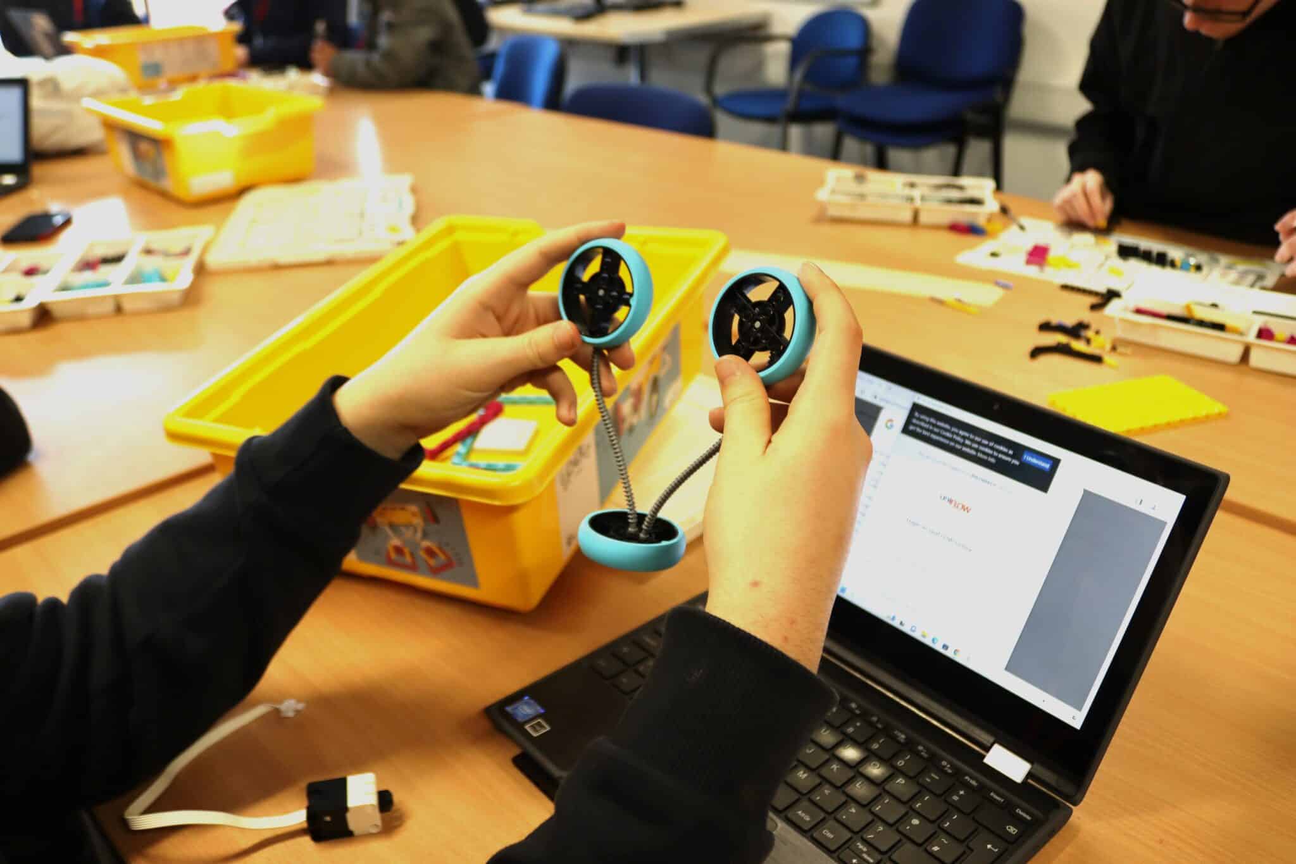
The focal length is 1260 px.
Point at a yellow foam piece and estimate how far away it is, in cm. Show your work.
Location: (1138, 404)
Edge pixels: (1048, 404), (1227, 407)
Span in the image = √((1227 - 1048)² + (407 - 404)²) = 179 px
True span ≈ 14.1 cm
Depth = focal length × true span / span in the image = 1260 × 14.1 / 179 = 99.3 cm
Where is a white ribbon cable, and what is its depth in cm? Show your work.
Location: (210, 815)
Edge pixels: (131, 829), (305, 706)
Span in the image = √((305 - 131)² + (829 - 706)²) = 213 px
True span ≈ 11.2 cm
Depth = focal length × true span / span in the image = 1260 × 11.2 / 213 = 66.3 cm
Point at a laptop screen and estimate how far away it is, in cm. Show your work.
Location: (1011, 564)
Edge pixels: (867, 346), (1104, 750)
Span in the image = √((1104 - 867)² + (750 - 346)²) = 468 px
True span ≈ 24.6 cm
Depth = focal length × true span / span in the image = 1260 × 24.6 / 468 = 66.2 cm
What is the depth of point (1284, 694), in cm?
71.9
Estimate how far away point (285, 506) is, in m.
0.694
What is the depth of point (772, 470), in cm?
54.8
